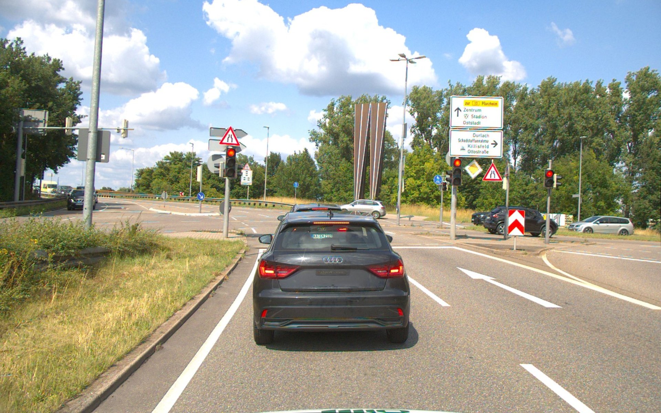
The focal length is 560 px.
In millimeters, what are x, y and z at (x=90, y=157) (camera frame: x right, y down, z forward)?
(-4695, -835, 10642)

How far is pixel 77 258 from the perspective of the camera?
8.92 metres

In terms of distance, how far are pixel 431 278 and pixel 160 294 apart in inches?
214

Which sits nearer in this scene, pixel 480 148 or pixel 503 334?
pixel 503 334

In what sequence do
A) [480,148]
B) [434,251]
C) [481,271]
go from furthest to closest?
[480,148]
[434,251]
[481,271]

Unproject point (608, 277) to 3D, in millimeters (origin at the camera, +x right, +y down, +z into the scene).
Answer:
(5978, 1546, 12178)

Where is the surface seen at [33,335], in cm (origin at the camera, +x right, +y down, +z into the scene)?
(-291, 121, 535)

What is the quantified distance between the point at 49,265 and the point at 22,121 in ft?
106

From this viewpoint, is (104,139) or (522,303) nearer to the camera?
(522,303)

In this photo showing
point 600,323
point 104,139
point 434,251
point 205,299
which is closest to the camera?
point 600,323

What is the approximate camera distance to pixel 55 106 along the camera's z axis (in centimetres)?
4291

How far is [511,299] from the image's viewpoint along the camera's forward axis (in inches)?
360

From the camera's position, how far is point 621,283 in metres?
11.2

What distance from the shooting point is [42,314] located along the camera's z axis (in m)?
6.14

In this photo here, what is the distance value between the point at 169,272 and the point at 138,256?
6.99ft

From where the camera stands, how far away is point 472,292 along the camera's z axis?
978 centimetres

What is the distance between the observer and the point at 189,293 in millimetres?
8301

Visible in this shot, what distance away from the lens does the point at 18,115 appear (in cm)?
3612

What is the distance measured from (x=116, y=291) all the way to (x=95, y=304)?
1.01m

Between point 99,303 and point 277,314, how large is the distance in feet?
9.15

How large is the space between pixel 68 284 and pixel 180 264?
3439mm

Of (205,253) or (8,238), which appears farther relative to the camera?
(205,253)

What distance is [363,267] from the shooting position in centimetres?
571
